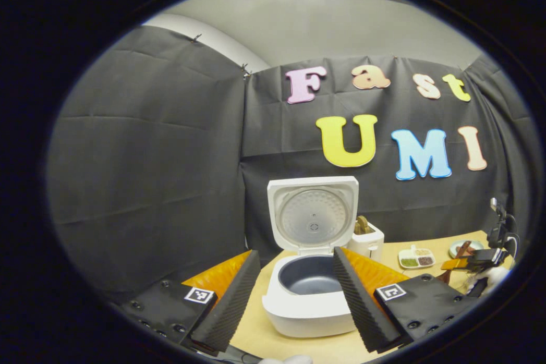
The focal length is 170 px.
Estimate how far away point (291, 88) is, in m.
1.082
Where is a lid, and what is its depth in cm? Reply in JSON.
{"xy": [313, 203], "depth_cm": 46.7}
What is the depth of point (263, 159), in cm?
108.3
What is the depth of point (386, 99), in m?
0.839
